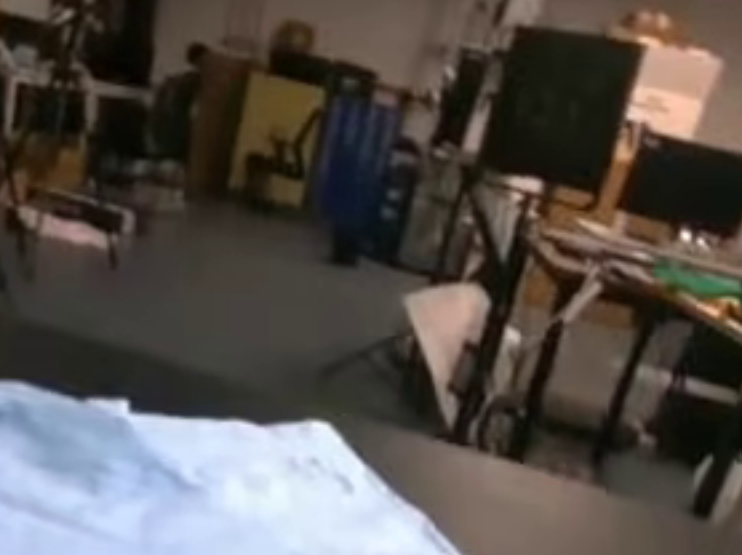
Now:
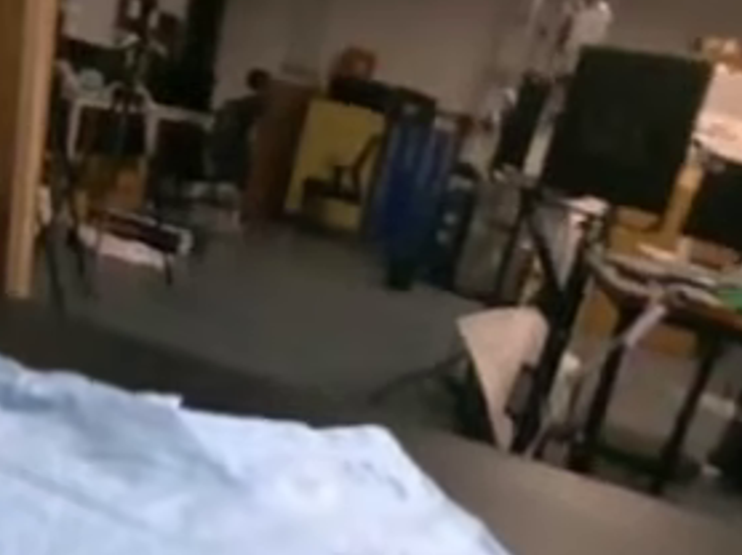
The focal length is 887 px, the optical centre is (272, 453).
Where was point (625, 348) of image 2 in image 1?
[564, 324]
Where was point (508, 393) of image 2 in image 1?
[452, 370]
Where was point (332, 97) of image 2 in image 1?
[272, 71]
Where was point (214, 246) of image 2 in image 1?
[158, 225]
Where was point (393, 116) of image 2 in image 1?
[334, 90]
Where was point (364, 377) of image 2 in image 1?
[311, 354]
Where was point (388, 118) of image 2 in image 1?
[328, 92]
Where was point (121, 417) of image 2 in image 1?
[72, 425]
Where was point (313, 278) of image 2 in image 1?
[257, 256]
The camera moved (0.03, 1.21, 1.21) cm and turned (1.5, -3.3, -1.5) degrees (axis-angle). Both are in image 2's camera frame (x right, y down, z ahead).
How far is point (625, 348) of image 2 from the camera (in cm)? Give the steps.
Same point in image 1: (564, 324)
Lens distortion: small
Corrected for the turn = (564, 324) rotated by (-1.5, 3.3, 1.5) degrees = (624, 354)
Shift in y = 354 - 348 = 6 px, too small to triangulate
Depth by eye ≈ 197.7 cm
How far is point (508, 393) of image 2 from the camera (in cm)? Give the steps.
Same point in image 1: (452, 370)
Lens distortion: small
Corrected for the turn = (452, 370) rotated by (-1.5, 3.3, 1.5) degrees = (507, 398)
Shift in y = 398 - 393 = 5 px, too small to triangulate
Depth by eye ≈ 315.9 cm
